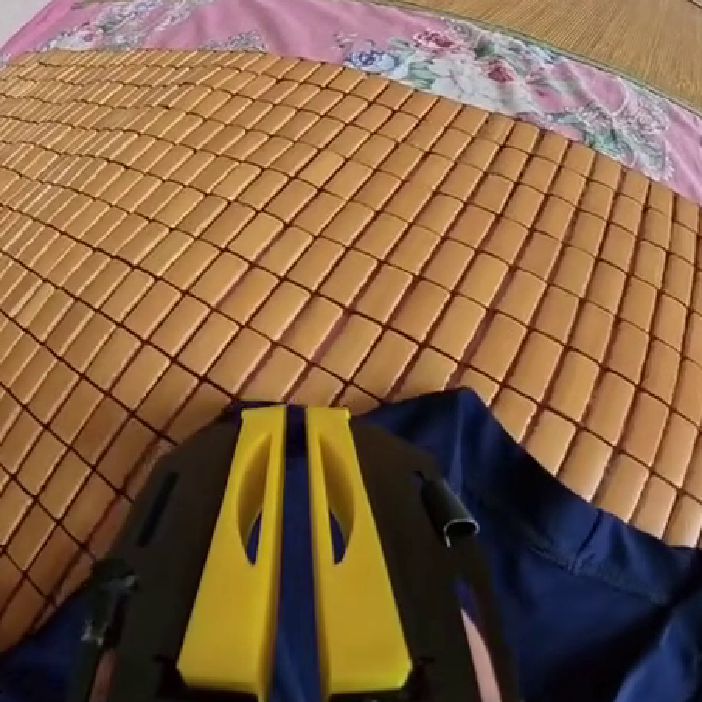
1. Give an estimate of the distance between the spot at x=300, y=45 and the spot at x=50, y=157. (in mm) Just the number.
288
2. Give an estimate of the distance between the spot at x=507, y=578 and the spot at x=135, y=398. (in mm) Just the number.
222
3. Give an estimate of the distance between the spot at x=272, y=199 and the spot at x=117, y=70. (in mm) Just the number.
355
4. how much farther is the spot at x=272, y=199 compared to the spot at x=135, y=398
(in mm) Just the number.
67
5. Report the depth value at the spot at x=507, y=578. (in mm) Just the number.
180
